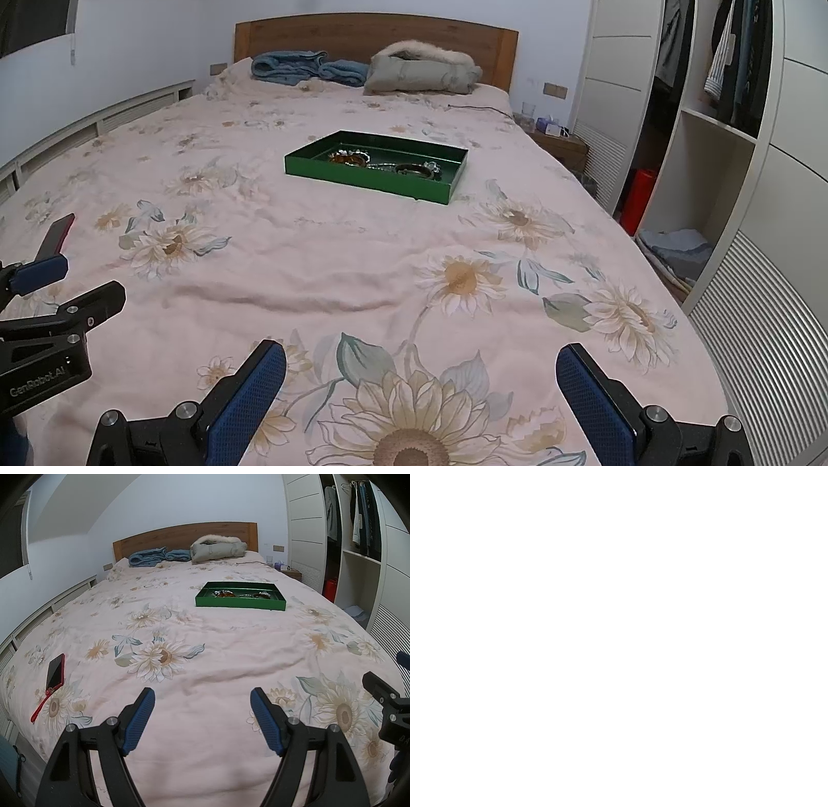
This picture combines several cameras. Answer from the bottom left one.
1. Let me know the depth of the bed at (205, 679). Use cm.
26.3 cm
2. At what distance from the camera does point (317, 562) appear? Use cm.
115.6 cm
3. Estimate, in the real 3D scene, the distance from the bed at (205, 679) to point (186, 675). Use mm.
34 mm
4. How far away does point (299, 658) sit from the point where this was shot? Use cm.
27.8 cm
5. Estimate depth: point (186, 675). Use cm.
27.1 cm
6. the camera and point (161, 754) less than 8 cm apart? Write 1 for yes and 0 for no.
0
